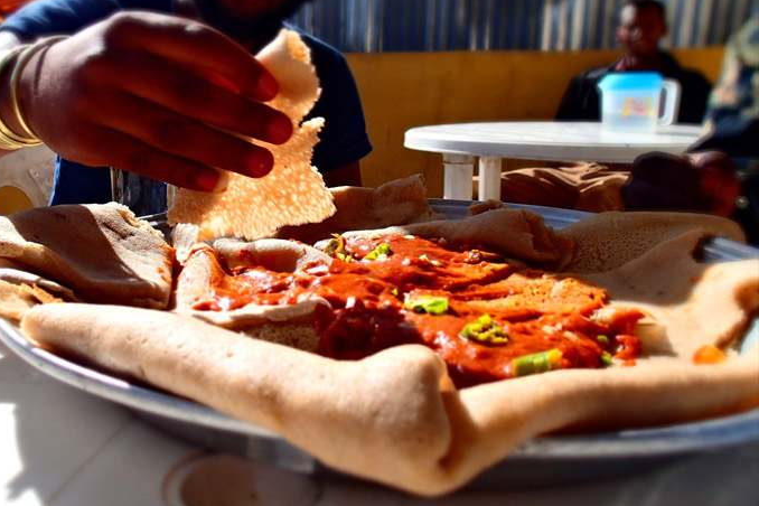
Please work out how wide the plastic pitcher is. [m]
0.20
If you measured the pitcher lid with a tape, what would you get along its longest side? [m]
0.16
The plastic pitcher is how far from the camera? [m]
2.08
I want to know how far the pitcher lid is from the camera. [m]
2.09
